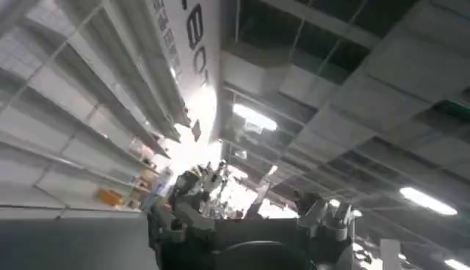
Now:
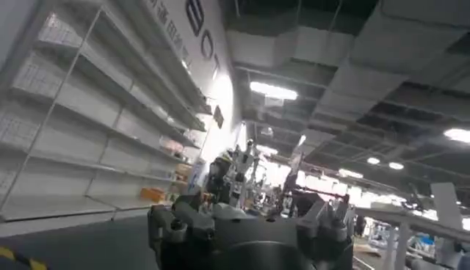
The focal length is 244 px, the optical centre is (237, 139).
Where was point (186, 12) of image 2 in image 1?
[187, 26]
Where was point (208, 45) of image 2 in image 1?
[201, 60]
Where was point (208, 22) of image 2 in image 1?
[206, 39]
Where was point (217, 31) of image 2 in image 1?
[212, 49]
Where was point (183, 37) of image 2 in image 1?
[179, 47]
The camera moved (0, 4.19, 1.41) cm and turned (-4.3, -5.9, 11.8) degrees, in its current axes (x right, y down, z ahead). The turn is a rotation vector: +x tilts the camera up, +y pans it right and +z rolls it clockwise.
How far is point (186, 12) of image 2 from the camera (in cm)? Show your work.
Same point in image 1: (187, 26)
Lens distortion: small
Corrected for the turn = (187, 26) rotated by (4.3, 5.9, -11.8) degrees = (187, 16)
Disparity in y = 16 - 12 = 4 px, too small to triangulate
Depth by eye ≈ 307.0 cm
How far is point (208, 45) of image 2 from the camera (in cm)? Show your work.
Same point in image 1: (201, 60)
Lens distortion: small
Corrected for the turn = (201, 60) rotated by (4.3, 5.9, -11.8) degrees = (208, 47)
Disparity in y = 47 - 45 = 2 px, too small to triangulate
Depth by eye ≈ 402.9 cm
